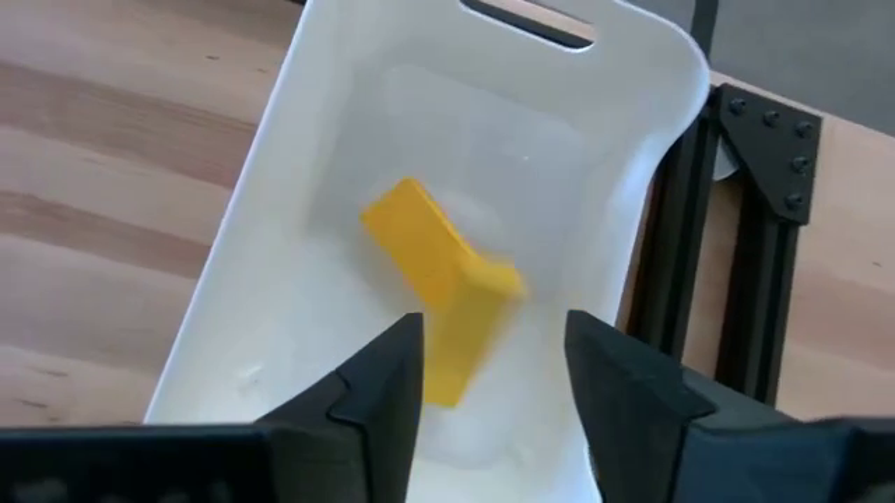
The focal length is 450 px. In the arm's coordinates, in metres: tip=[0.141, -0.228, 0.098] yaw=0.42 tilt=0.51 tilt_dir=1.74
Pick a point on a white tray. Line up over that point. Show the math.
White tray: at (529, 125)
Going straight down, the gripper lands at: (456, 322)
Gap right in the picture ≈ 0.044 m
Gap up in the picture ≈ 0.102 m
Picture right, in the arm's axes = (cos(yaw), sin(yaw)) = (cos(0.42), sin(0.42)) = (0.913, 0.408)
Picture up, in the arm's axes = (-sin(yaw), cos(yaw)) = (-0.408, 0.913)
Move = gap right × picture right + gap up × picture up = 0.044 × (0.913, 0.408) + 0.102 × (-0.408, 0.913) = (-0.001, 0.111) m
Goal = tip + move = (0.141, -0.228) + (-0.001, 0.111) = (0.140, -0.117) m
Distance to move = √((-0.001)² + 0.111²) = 0.111 m
Already lined up (within 0.02 m)? 0.111 ≥ 0.02, so no
